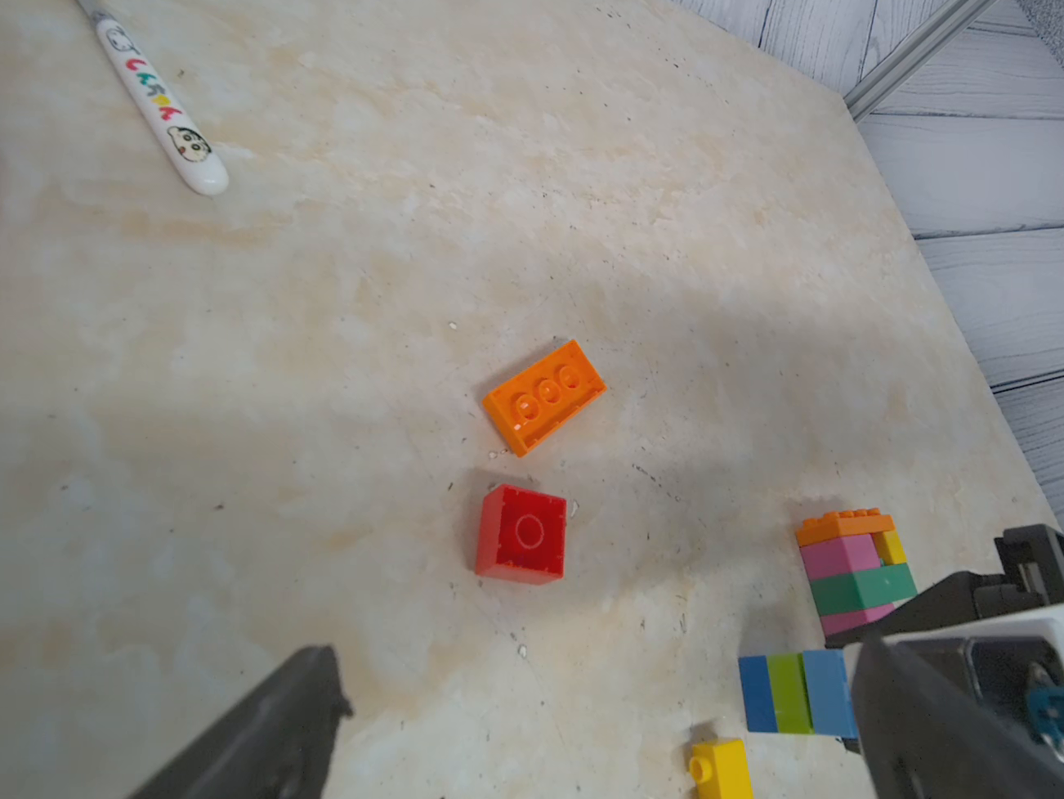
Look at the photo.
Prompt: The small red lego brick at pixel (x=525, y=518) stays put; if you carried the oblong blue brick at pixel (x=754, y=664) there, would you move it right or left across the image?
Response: Left

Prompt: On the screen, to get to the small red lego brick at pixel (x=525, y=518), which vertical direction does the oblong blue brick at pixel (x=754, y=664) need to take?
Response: Up

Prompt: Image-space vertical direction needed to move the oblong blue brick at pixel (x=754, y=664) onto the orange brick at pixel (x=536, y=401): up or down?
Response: Up

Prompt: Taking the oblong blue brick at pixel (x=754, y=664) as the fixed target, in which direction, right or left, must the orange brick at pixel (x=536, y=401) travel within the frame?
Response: Right

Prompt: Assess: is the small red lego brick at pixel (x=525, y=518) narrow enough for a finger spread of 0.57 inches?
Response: Nope

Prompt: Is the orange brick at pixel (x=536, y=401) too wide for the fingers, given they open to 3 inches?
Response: Nope

